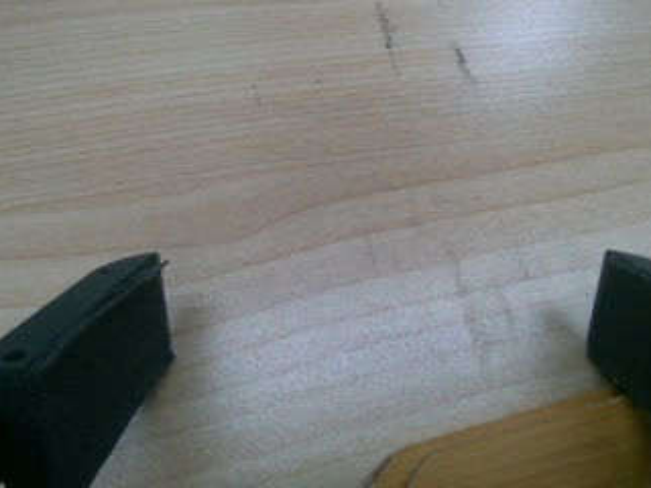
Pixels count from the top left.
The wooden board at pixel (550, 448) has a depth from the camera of 8.2 cm.
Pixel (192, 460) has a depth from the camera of 9.0 cm.
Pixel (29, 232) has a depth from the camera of 11.4 cm.
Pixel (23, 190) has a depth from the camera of 12.0 cm.
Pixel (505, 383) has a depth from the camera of 9.5 cm.
